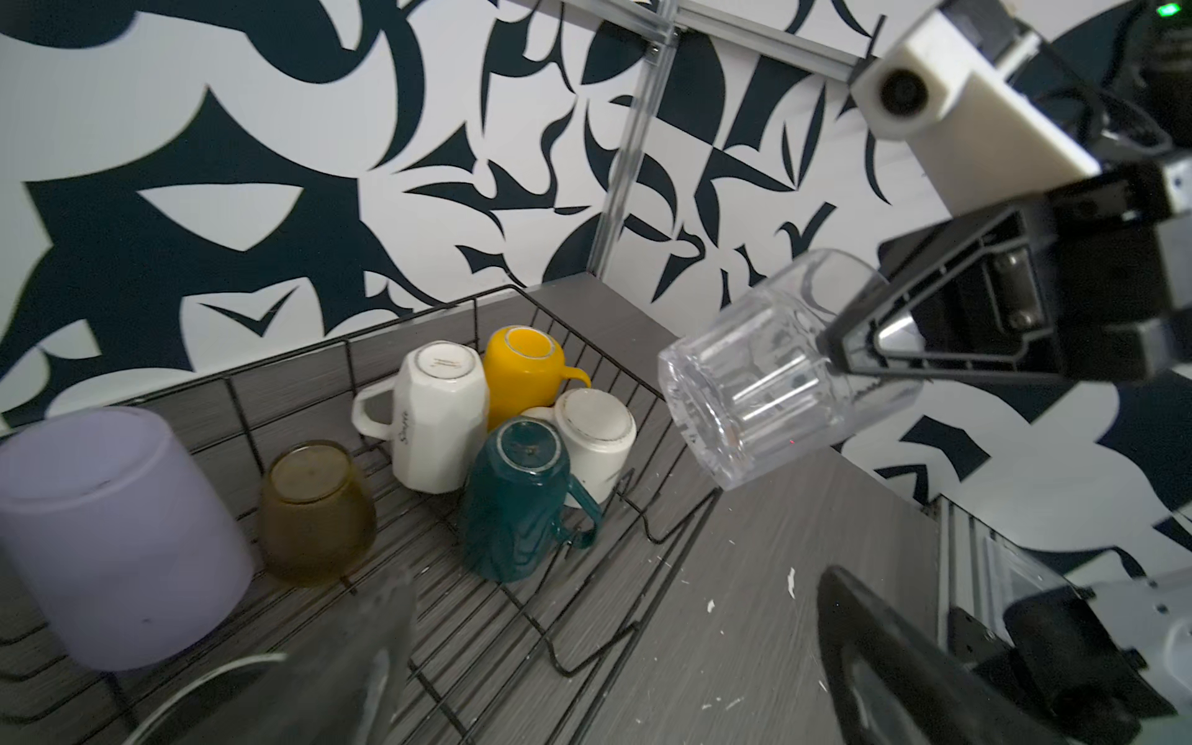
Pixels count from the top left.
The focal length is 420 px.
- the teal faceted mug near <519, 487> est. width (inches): 4
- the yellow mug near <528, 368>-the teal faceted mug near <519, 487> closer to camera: teal faceted mug
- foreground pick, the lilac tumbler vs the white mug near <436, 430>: lilac tumbler
